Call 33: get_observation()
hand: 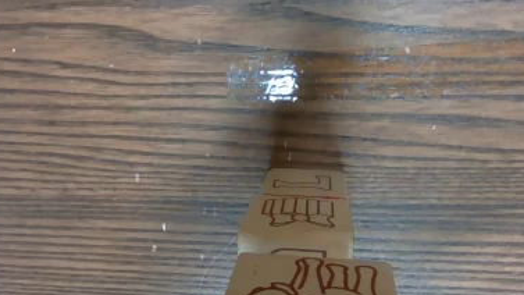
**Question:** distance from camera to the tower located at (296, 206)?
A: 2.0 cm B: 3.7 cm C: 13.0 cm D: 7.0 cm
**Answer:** C

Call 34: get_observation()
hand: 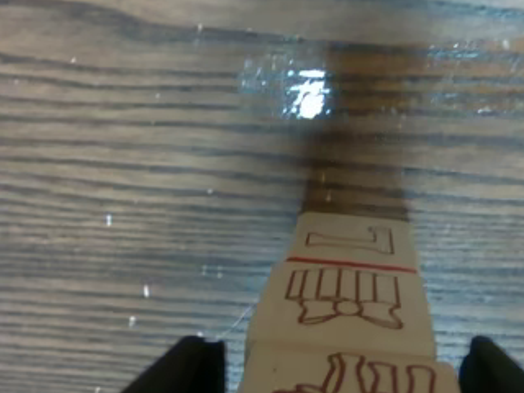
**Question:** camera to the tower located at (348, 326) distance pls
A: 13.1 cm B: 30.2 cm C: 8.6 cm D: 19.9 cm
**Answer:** C

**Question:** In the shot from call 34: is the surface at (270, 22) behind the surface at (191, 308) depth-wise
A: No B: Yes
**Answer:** A

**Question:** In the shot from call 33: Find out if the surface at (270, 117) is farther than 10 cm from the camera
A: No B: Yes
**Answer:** B

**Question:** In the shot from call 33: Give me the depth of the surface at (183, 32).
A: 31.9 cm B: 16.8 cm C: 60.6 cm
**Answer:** B

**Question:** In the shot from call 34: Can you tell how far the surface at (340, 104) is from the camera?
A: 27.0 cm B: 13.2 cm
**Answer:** B

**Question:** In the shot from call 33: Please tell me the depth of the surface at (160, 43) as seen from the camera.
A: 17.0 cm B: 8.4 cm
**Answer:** A

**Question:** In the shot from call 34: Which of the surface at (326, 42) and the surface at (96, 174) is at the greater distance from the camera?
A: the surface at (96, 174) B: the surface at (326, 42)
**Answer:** A

